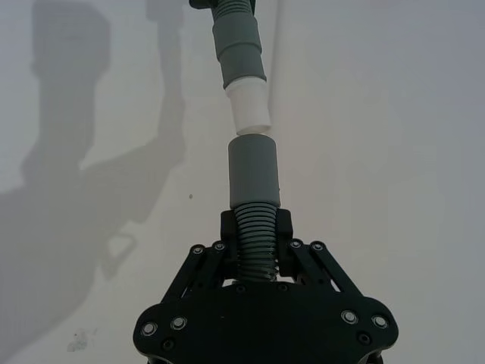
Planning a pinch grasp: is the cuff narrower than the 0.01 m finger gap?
No

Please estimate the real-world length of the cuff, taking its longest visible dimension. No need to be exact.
Roughly 0.04 m

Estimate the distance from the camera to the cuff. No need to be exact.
Roughly 0.17 m

